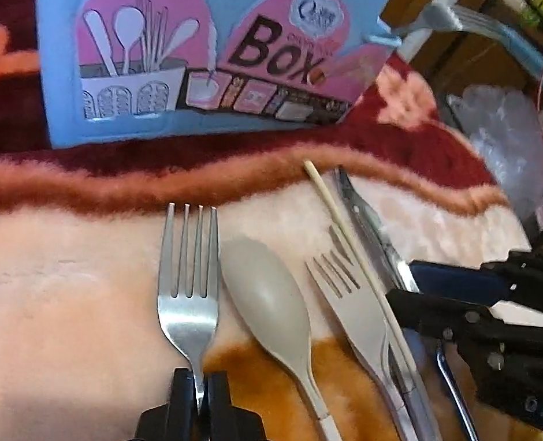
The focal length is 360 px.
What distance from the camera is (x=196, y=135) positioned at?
17.4 centimetres

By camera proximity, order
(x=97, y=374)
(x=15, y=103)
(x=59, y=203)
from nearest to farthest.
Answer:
(x=97, y=374) < (x=59, y=203) < (x=15, y=103)

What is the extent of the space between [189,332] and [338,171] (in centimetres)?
12.7

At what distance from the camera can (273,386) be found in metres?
0.123

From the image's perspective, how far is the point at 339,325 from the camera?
149mm

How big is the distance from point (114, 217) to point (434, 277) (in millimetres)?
158

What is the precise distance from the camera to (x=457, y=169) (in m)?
0.279

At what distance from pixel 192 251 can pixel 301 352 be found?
0.189ft

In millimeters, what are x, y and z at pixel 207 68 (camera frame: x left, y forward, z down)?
(25, 143, -66)

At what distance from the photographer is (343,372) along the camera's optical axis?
0.455 feet

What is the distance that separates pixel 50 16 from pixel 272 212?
4.90 inches

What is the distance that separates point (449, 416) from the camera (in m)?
0.151

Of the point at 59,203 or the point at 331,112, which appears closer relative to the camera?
the point at 59,203

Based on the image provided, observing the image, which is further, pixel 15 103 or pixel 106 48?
pixel 15 103

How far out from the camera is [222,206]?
0.507ft

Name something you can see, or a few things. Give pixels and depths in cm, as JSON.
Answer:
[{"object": "beige spoon", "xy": [269, 302], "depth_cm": 13.4}, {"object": "beige plastic fork", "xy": [356, 308], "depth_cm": 14.9}, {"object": "metal fork", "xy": [188, 291], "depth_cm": 12.6}, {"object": "chopstick", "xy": [350, 245], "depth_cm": 17.4}]

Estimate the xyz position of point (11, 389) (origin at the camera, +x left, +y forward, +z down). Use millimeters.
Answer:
(84, 84, 53)

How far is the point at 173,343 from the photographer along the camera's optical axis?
0.375 ft
